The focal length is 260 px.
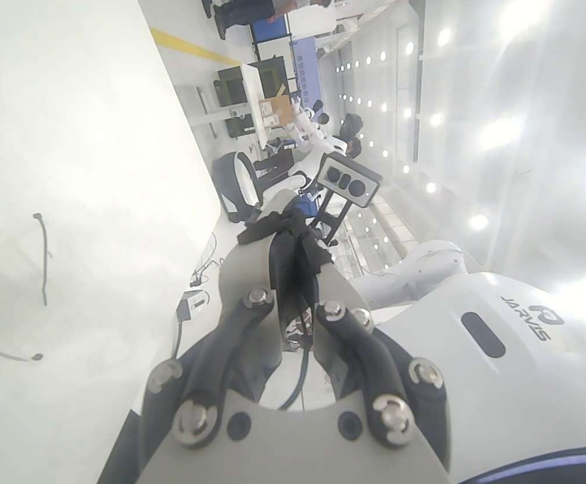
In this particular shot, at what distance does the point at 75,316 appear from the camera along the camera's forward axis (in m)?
0.305

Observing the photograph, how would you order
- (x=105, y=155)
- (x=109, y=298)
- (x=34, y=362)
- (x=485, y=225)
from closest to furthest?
(x=34, y=362) → (x=109, y=298) → (x=105, y=155) → (x=485, y=225)

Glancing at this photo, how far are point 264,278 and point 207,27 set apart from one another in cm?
417.1

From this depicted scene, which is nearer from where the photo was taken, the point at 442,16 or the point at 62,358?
the point at 62,358

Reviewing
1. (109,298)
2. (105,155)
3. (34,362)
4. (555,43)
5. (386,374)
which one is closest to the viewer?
(386,374)

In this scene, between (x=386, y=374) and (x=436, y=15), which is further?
(x=436, y=15)

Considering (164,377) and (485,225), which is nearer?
(164,377)

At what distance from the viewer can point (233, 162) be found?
2.288 metres

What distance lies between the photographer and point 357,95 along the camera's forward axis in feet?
19.827

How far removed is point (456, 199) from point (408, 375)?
16.586 feet

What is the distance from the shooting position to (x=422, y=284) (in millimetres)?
547

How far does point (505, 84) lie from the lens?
3.103m

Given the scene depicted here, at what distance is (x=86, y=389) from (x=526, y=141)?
4295 millimetres

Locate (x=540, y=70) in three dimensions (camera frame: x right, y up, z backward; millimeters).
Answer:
(2700, 1857, -2704)

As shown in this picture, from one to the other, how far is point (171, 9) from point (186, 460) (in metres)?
3.286

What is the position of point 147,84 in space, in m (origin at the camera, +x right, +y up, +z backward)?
(-0.299, 0.325, -0.546)

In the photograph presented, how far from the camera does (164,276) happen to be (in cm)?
47.6

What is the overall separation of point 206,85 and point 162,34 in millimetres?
749

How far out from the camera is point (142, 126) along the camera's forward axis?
0.500 m

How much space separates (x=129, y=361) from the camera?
366 mm

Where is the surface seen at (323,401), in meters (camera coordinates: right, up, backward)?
(0.044, -0.225, -0.362)

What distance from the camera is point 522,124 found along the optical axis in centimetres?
299.9

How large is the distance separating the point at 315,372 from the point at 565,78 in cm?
391.9
